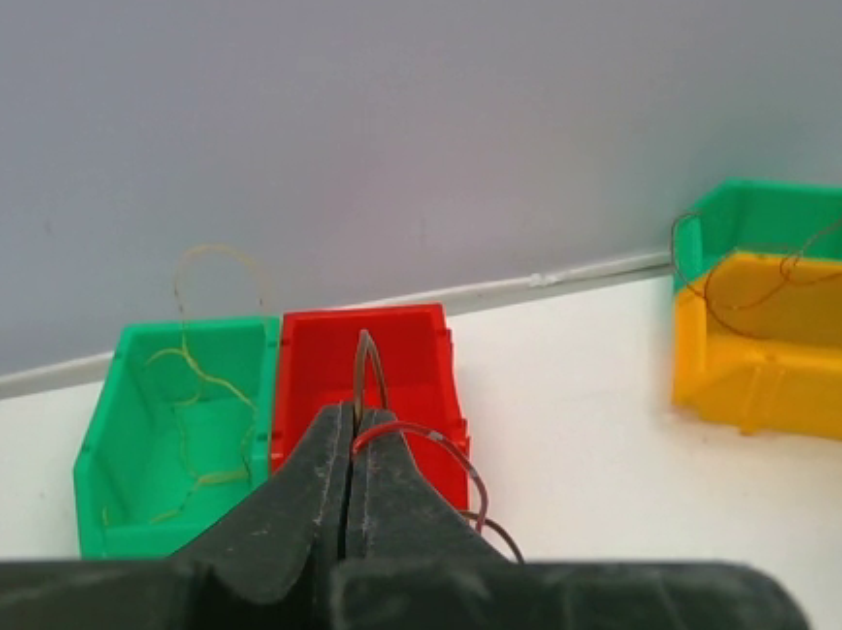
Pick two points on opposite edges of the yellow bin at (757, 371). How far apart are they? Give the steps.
Real size ≈ 13.3 cm
Edge pixels: (819, 435), (834, 261)
Size in pixels = √((834 − 819)² + (435 − 261)²) = 175 px
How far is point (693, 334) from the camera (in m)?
0.576
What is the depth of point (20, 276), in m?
0.616
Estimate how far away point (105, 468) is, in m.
0.487
